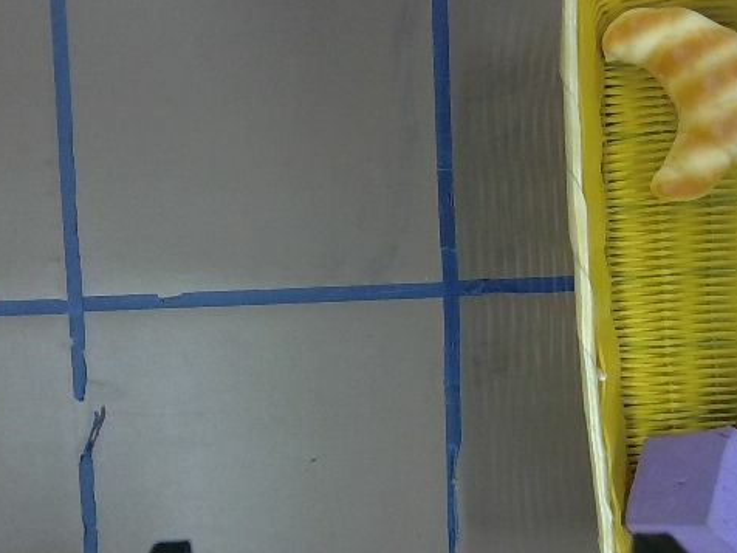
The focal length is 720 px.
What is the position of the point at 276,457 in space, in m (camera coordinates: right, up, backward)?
(-0.061, -0.119, -0.470)

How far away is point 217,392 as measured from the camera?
46.8 centimetres

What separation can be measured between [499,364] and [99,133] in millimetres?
297

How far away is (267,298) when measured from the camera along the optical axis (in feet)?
1.526

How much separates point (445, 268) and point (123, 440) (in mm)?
240

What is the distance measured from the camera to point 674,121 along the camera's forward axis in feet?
1.474

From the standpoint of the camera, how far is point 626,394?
0.454m

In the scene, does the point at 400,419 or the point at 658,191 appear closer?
the point at 658,191

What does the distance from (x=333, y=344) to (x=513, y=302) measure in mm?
119

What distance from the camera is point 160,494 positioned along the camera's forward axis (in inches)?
18.57

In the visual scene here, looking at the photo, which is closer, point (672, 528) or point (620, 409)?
point (672, 528)

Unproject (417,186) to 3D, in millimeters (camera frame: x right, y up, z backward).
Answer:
(31, 57, -461)

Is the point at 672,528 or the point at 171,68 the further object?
the point at 171,68

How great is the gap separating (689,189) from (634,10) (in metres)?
0.110

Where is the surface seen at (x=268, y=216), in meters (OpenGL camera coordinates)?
(-0.064, 0.039, -0.463)

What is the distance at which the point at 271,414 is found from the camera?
0.468 meters

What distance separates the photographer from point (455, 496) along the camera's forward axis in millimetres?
468

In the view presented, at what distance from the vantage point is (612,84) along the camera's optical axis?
45.0 centimetres

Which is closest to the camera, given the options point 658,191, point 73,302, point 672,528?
point 672,528

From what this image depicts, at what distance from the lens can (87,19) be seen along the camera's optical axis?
1.505ft

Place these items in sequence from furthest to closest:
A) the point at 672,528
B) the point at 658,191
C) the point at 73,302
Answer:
the point at 73,302, the point at 658,191, the point at 672,528

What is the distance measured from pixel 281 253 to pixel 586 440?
0.232 m

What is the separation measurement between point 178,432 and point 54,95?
0.765ft
